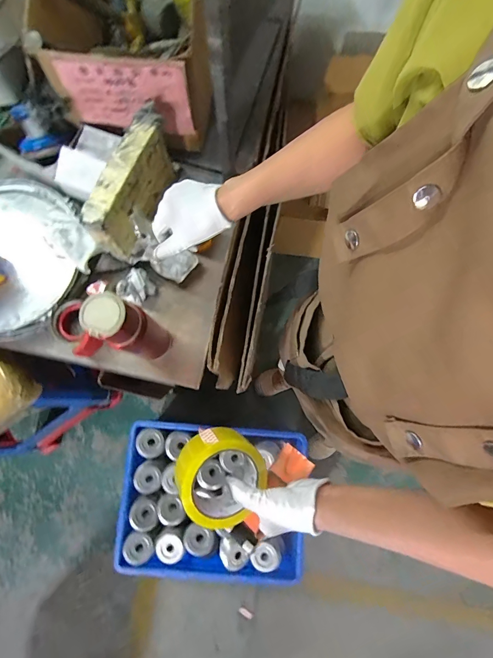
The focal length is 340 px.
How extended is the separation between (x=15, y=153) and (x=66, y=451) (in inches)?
46.41

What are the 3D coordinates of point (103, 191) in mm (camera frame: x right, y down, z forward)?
(-237, -228, 566)

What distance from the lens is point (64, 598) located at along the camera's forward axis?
4.286ft

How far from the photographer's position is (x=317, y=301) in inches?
17.10

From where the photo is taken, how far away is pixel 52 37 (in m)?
0.74

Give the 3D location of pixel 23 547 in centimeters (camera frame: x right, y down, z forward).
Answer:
(-83.8, 82.1, 128.2)

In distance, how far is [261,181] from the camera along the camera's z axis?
427 mm

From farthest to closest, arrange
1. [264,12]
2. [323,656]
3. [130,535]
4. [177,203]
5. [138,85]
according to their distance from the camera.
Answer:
[323,656], [130,535], [264,12], [138,85], [177,203]

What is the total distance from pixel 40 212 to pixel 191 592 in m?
1.50

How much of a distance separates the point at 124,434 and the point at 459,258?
1445mm

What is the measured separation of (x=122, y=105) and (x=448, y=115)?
0.64 m

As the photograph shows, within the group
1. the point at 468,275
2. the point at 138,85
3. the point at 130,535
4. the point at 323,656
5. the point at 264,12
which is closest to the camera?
the point at 468,275

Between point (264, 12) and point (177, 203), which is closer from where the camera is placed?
point (177, 203)

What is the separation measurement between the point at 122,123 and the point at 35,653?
69.42 inches

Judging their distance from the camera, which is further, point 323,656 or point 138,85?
point 323,656

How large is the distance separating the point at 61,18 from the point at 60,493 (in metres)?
1.53

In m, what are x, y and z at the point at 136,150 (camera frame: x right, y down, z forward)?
(-0.188, -0.307, 0.588)

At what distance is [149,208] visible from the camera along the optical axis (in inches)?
26.59

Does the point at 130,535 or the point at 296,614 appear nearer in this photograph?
the point at 130,535

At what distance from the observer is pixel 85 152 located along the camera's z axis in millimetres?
662

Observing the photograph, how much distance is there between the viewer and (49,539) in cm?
130.4

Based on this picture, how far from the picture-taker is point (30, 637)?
1.26 meters

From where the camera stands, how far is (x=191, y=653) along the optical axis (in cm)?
128.9
